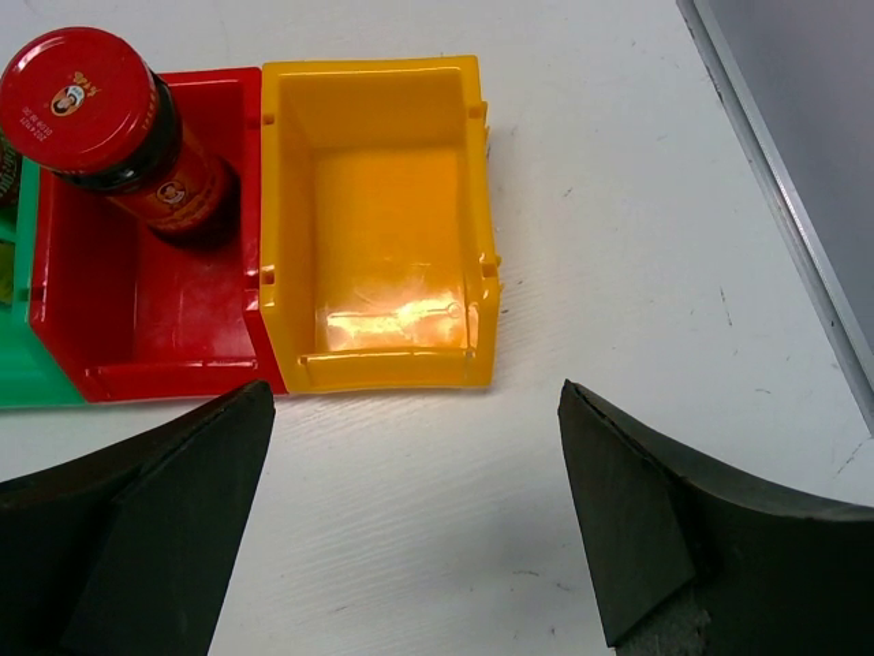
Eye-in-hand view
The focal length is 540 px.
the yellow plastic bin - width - 118 mm
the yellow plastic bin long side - 181 mm
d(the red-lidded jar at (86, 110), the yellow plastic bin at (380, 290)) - 181 mm
